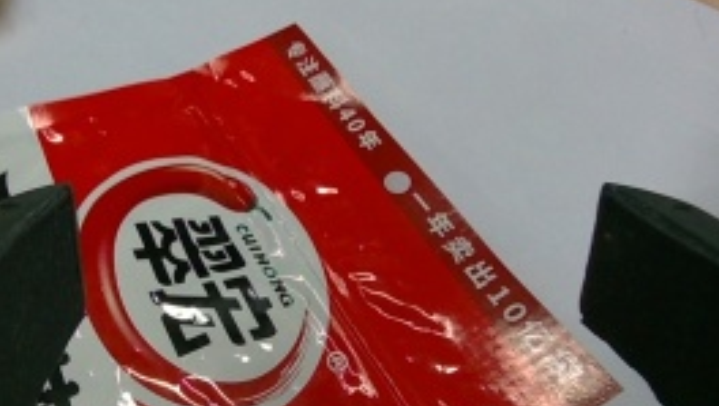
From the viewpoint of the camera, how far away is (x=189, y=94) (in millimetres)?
199

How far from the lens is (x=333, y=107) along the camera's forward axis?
20.0 centimetres

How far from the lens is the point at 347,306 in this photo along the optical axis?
0.161 m

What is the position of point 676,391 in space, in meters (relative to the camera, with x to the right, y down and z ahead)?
(0.042, 0.025, 0.086)

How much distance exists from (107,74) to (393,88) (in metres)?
0.109

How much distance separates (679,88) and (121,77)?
249mm

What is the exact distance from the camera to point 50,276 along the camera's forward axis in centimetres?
8.1

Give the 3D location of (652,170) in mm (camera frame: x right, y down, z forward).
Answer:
(113, -13, 247)

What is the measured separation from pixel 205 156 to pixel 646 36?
9.62 inches

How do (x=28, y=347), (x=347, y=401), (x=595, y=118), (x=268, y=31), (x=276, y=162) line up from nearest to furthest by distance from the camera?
(x=28, y=347) → (x=347, y=401) → (x=276, y=162) → (x=268, y=31) → (x=595, y=118)

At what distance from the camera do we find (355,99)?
20.1 centimetres

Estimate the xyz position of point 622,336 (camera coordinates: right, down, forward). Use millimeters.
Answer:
(39, 20, 95)

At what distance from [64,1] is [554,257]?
0.204 meters

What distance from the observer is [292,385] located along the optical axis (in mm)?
145

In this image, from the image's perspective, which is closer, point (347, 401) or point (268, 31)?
point (347, 401)

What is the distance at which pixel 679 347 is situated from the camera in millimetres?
85

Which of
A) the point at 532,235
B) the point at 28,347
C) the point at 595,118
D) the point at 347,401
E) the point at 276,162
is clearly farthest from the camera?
the point at 595,118

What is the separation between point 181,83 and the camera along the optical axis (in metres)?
0.201

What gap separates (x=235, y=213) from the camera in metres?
0.172

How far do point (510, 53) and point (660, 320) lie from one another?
0.675 feet

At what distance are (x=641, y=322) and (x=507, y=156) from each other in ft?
0.465

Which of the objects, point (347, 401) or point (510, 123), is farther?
point (510, 123)

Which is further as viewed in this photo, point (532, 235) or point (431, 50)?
point (431, 50)
